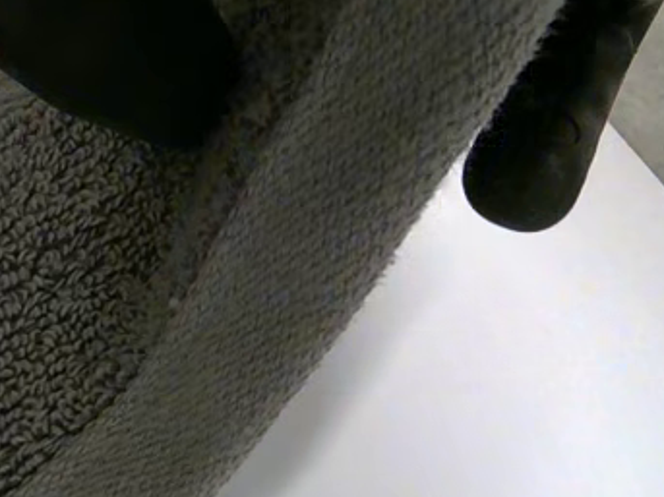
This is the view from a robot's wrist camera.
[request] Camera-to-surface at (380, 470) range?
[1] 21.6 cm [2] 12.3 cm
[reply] 1
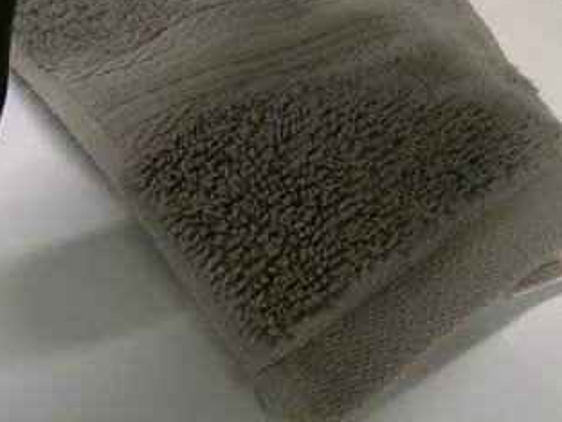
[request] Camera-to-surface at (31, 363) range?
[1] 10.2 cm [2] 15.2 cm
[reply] 2
